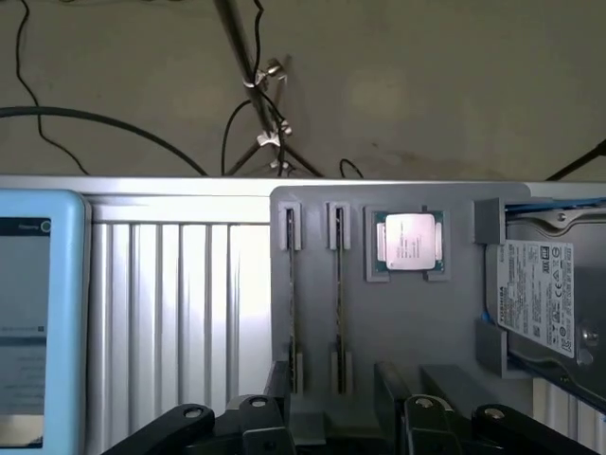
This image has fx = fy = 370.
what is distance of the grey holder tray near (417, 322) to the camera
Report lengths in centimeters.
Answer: 29.3 cm
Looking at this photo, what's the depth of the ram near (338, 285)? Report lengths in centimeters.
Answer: 29.1 cm
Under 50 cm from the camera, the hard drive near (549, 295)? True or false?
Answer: true
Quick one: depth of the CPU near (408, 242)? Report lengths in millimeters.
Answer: 279 mm
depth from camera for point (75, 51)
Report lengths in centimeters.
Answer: 116.0 cm
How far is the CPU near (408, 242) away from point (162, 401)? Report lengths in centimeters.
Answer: 23.3 cm
